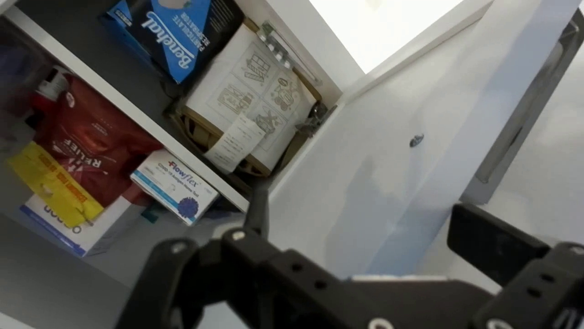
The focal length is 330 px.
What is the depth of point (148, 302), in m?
0.085
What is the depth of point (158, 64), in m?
0.498
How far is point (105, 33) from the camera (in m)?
0.608
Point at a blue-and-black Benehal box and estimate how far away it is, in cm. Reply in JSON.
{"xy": [178, 32], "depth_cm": 50.7}
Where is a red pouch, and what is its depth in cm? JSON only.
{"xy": [91, 142], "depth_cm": 45.8}
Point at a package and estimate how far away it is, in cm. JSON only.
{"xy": [259, 92], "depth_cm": 56.5}
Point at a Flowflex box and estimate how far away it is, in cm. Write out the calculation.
Position in the image: (175, 185)
Edge pixels: (143, 161), (205, 211)
Size in pixels = √((205 − 143)² + (211 − 161)²) = 80 px
True size ≈ 11.7 cm
Distance from the camera = focal length × true size / size in pixels = 330 × 11.7 / 80 = 48.3 cm
